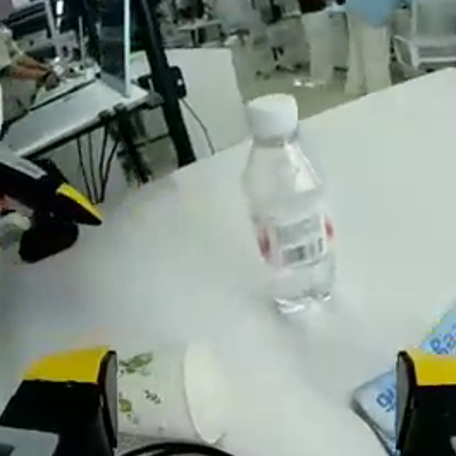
Input: If the cap at (272, 116) is to end up where the cup is now, must it go left or right in the camera view?
Output: left
Input: Does nudging the cap at (272, 116) on its right side, as the camera sees it, move it farther or closer, relative to the cup?
Output: closer
